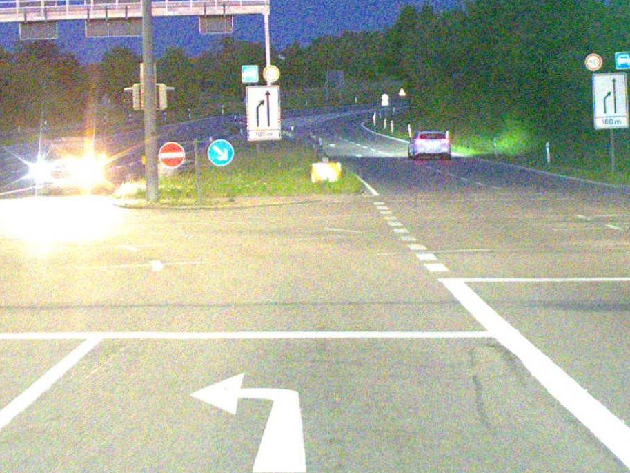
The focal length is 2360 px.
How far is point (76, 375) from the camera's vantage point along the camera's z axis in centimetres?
1656

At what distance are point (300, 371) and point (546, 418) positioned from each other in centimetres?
315

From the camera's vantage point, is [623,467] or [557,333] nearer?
[623,467]

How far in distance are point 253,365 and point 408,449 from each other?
4817mm

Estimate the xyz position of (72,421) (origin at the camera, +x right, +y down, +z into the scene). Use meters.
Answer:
(-1.41, 1.07, 13.80)

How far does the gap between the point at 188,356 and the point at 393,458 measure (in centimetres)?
594

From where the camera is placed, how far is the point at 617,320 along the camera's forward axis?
21283 mm

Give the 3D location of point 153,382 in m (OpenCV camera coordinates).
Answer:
(-1.09, 0.98, 15.96)

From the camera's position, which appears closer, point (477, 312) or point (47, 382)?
point (47, 382)

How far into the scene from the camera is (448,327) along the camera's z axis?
67.4ft

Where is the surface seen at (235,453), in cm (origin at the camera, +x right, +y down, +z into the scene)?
(-41, 111, 1217)

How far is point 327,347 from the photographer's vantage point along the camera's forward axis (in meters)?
18.5

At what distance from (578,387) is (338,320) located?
239 inches

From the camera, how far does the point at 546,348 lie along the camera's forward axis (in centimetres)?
1834

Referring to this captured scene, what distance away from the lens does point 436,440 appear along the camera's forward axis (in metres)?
12.9

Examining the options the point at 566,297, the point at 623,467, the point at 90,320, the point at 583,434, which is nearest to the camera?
the point at 623,467

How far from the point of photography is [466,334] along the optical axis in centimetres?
1969

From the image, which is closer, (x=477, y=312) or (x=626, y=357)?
(x=626, y=357)

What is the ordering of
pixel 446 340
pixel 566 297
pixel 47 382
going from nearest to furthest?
1. pixel 47 382
2. pixel 446 340
3. pixel 566 297

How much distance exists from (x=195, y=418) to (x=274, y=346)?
4.96 meters

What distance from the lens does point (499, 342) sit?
1902 centimetres

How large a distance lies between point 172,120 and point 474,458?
149 feet

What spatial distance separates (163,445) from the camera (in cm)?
1270
